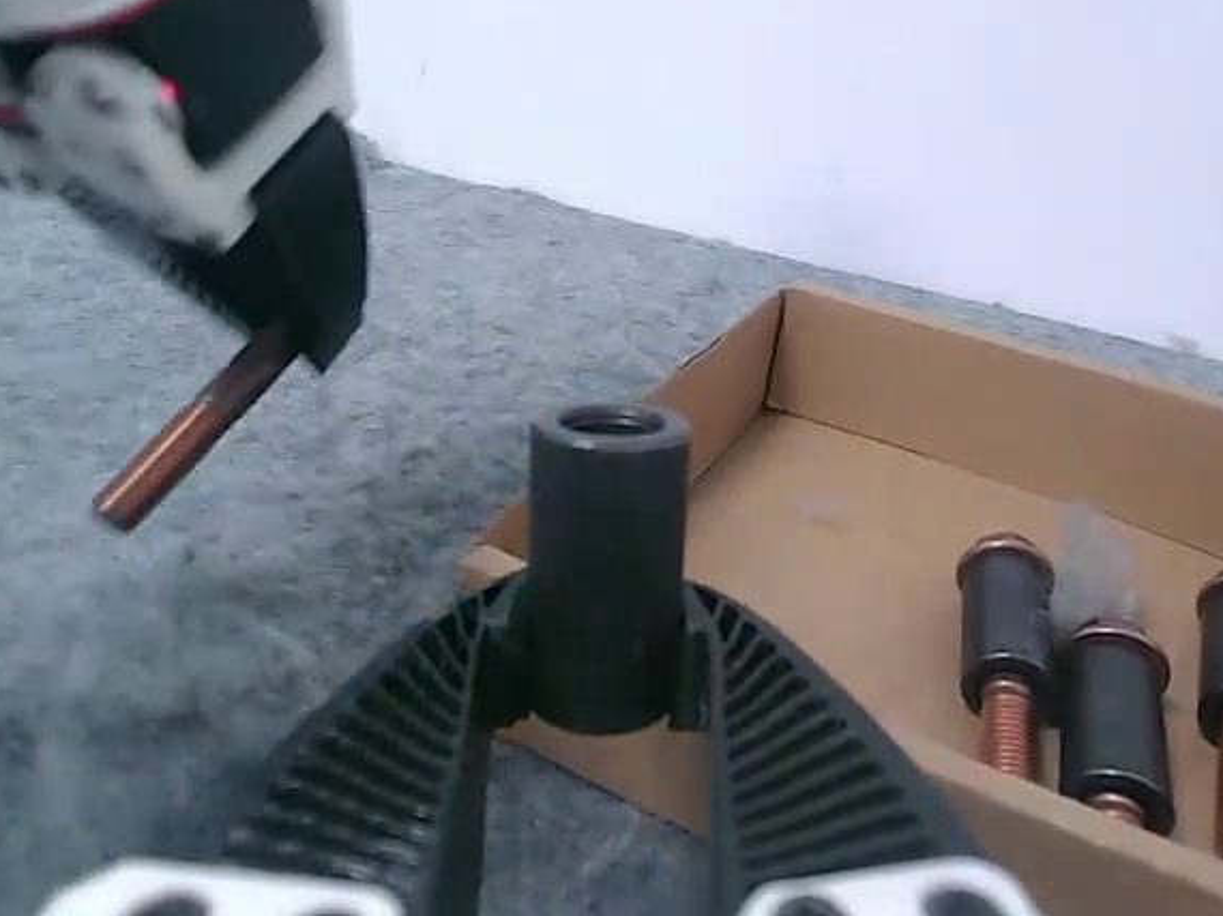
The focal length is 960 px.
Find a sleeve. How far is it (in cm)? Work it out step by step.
Pixel: (606, 552)
Opposite edges: (596, 733), (607, 405)
Apparent size = √((607 − 596)² + (733 − 405)²) = 328 px
Real size ≈ 3.8 cm
Depth = focal length × real size / apparent size = 960 × 3.8 / 328 = 11.1 cm
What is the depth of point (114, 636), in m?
0.19
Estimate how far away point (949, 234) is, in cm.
40.3
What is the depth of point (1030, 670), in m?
0.18
